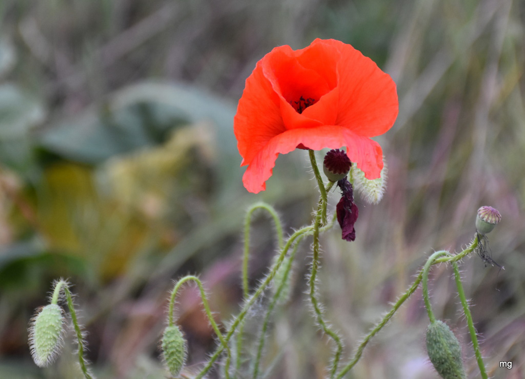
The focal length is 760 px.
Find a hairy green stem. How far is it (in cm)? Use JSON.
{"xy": [316, 265], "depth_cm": 26.0}
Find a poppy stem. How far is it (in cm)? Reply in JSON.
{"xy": [400, 304], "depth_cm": 25.0}
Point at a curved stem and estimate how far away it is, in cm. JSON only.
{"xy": [254, 299], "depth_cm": 26.0}
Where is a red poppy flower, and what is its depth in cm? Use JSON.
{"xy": [314, 108], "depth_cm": 23.5}
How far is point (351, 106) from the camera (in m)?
0.248
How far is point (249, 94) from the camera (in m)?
0.238
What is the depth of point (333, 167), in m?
0.235
